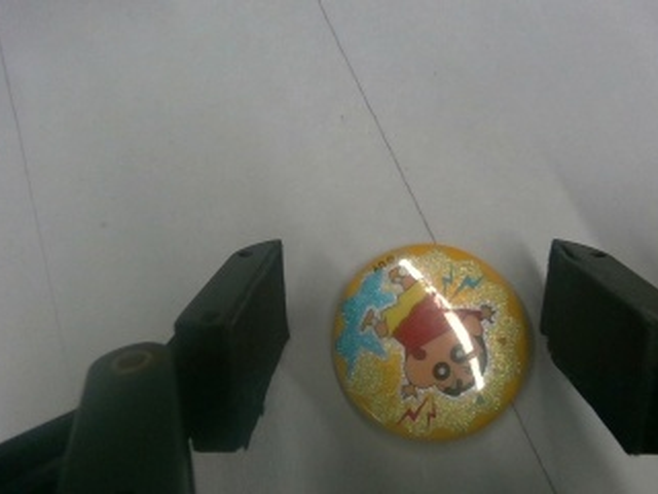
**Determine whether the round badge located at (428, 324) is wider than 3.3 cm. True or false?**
True

